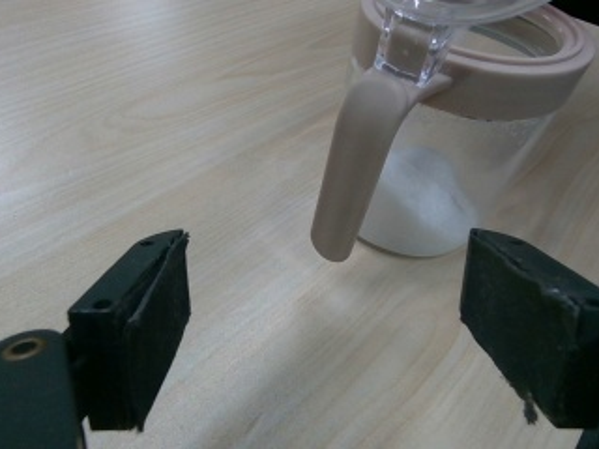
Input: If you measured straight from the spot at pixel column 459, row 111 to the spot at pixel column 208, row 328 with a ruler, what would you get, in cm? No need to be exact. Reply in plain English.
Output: Roughly 11 cm in a straight line.
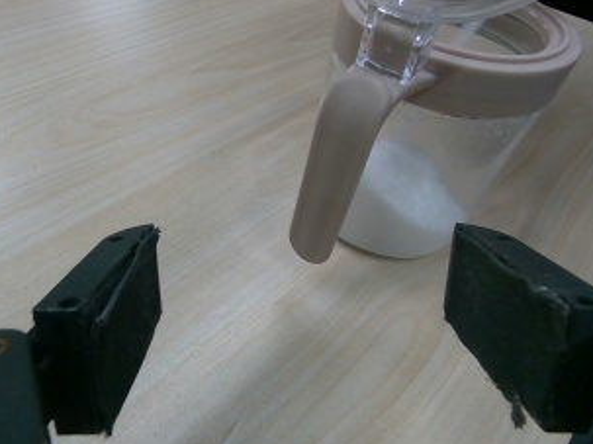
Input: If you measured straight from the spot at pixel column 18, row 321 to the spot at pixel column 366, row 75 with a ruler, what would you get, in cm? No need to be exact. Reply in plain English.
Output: Roughly 14 cm in a straight line.
